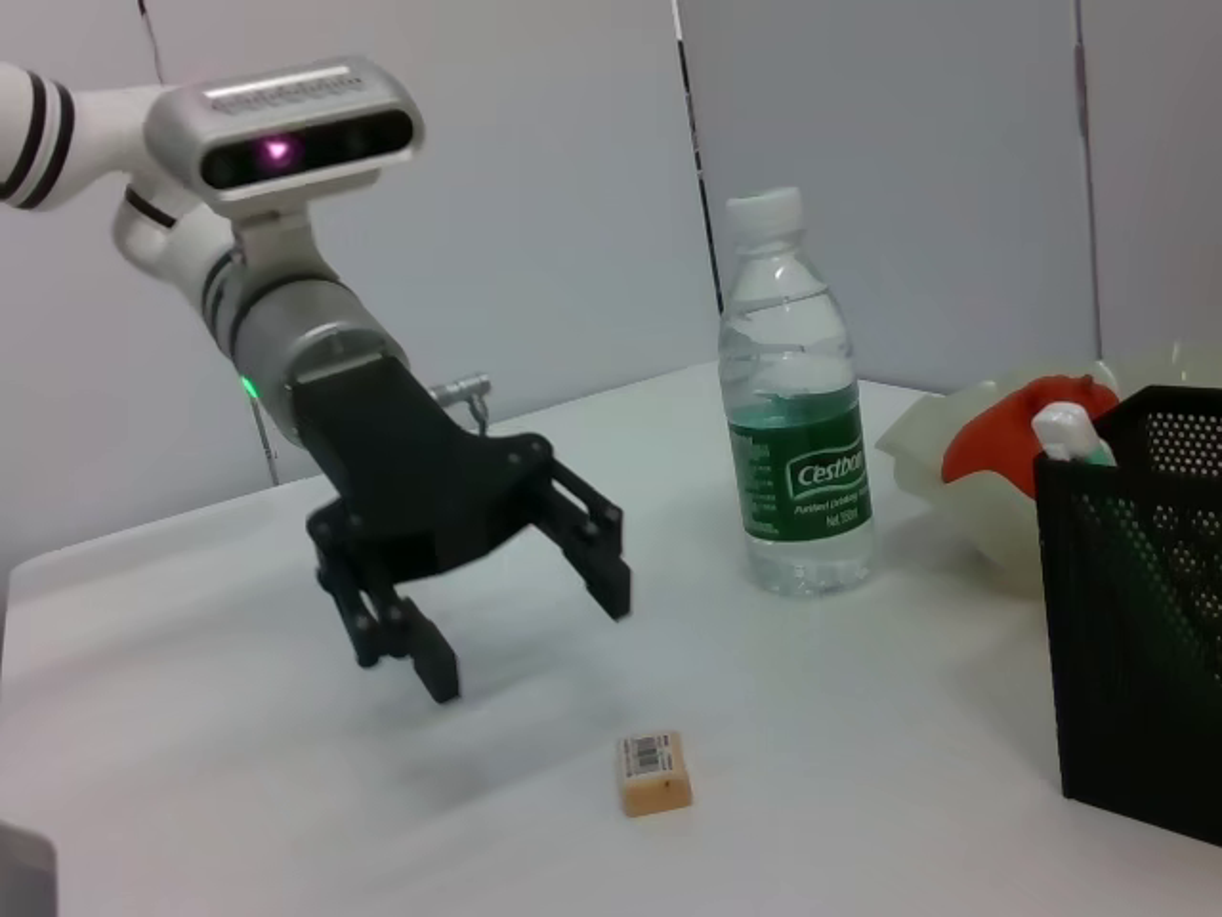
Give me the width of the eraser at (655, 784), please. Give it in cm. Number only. 2.2
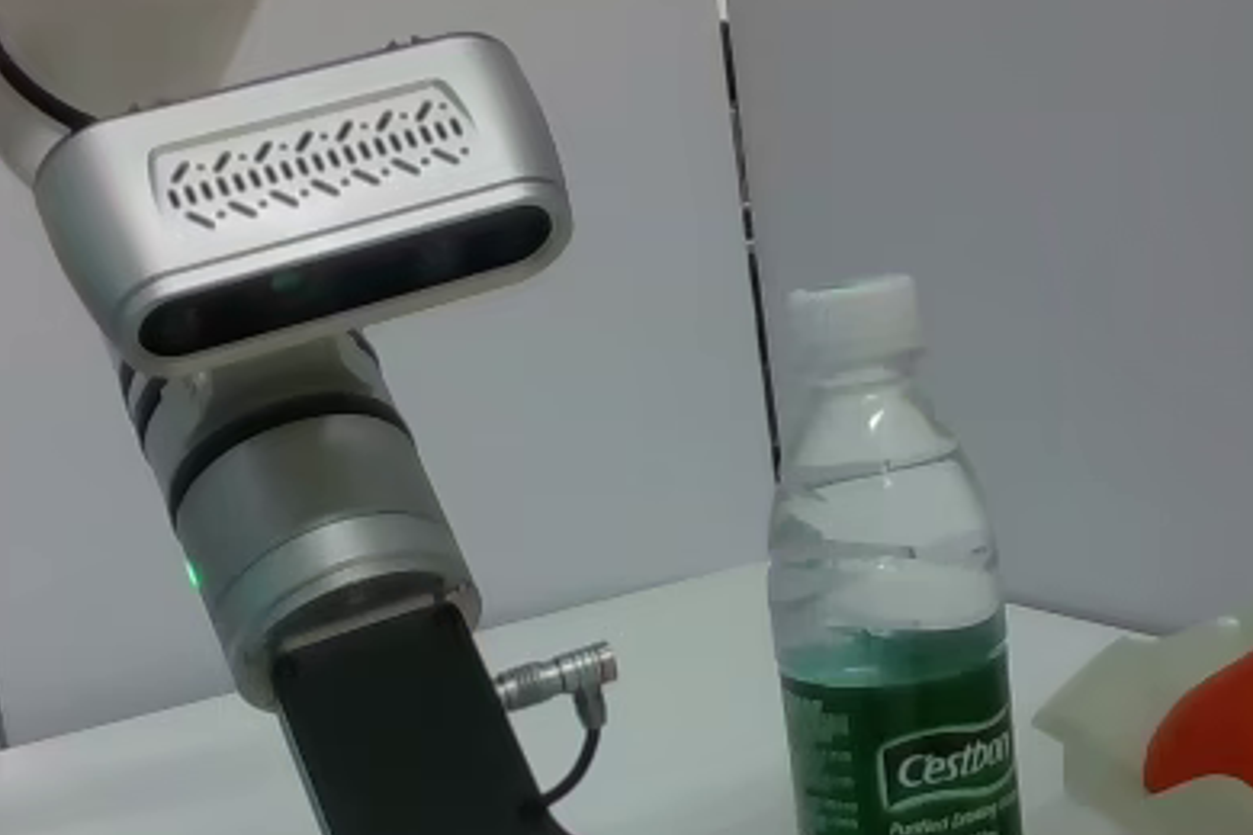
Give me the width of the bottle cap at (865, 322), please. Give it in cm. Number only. 2.0
